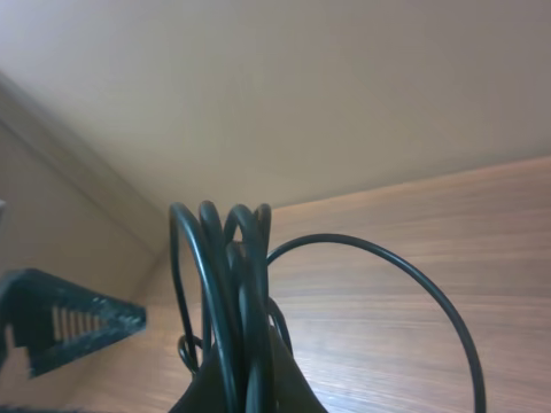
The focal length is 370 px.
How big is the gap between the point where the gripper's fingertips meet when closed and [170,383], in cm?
69.7

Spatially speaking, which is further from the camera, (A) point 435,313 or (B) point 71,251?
(B) point 71,251

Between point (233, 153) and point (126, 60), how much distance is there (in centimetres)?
28.1

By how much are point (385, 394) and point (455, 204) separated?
30.3cm

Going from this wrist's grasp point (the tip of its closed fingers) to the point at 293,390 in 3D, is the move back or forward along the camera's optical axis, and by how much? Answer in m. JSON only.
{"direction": "back", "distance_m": 0.034}

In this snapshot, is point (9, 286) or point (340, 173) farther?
point (340, 173)

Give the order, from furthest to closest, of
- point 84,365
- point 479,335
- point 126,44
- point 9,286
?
point 84,365
point 126,44
point 479,335
point 9,286

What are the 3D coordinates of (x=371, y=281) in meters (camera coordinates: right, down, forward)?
(0.147, 0.116, 0.585)

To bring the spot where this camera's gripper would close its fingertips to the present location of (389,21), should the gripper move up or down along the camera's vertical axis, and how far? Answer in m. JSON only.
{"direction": "up", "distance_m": 0.283}

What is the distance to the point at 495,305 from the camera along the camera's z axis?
456mm

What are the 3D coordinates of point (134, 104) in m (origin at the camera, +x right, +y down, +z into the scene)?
(-0.310, -0.223, 0.798)

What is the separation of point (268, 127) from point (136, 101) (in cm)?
30.4

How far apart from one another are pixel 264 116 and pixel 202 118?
143mm

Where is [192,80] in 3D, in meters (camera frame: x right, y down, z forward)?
(-0.159, -0.239, 0.696)

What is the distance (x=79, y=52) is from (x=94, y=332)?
707 millimetres

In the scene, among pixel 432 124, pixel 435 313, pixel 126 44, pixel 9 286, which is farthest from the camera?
pixel 126 44

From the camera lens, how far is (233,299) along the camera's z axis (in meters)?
0.083

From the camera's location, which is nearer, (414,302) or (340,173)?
(414,302)

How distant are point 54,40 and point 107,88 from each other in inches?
5.24

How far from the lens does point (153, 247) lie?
110.0cm

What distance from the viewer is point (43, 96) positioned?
0.880 meters

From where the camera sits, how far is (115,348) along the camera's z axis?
2.952 ft

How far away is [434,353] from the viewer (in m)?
0.457

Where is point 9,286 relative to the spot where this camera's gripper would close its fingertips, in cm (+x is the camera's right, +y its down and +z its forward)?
(-14.3, 1.0, 10.4)

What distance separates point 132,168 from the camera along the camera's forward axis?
98.4 cm

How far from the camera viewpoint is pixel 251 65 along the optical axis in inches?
24.79

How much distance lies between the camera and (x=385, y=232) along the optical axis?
2.097 feet
